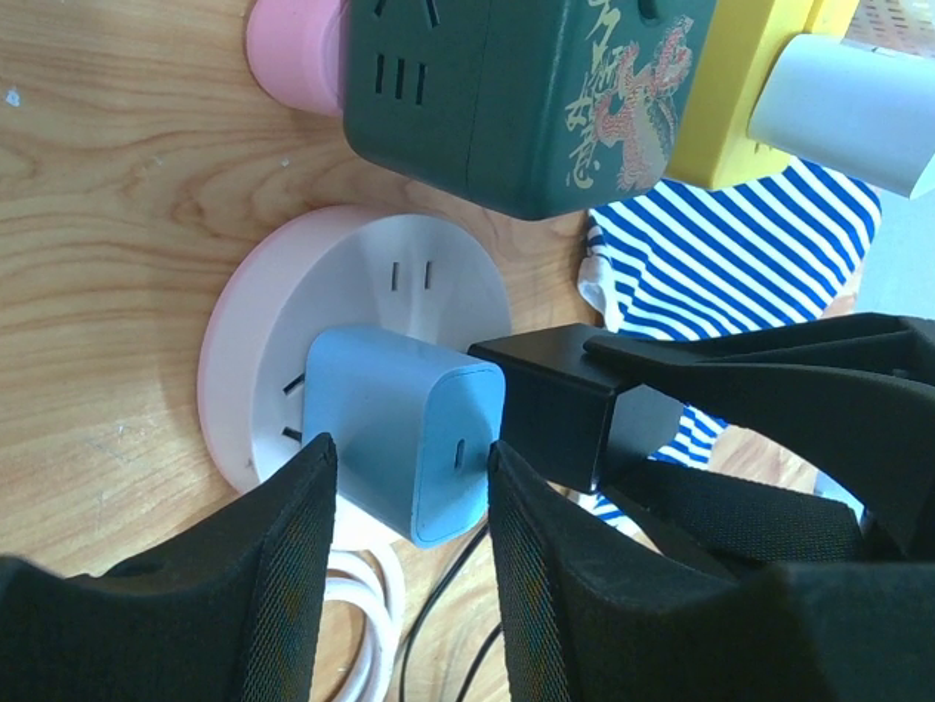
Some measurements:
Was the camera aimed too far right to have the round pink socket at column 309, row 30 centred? Yes.
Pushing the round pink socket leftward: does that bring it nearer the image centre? No.
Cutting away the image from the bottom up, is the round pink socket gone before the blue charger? No.
